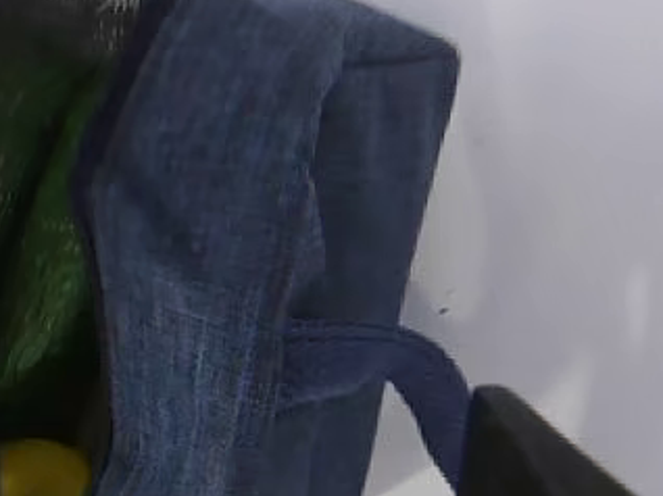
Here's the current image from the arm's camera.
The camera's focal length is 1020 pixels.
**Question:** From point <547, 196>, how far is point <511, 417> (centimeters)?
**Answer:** Around 27 cm

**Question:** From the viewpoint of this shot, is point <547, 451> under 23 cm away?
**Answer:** Yes

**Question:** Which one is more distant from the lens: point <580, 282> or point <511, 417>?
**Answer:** Point <580, 282>

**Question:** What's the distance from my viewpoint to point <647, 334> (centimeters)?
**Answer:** Around 35 cm

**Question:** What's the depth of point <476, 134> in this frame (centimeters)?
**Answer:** Around 38 cm

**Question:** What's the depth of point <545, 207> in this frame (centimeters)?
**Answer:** Around 37 cm

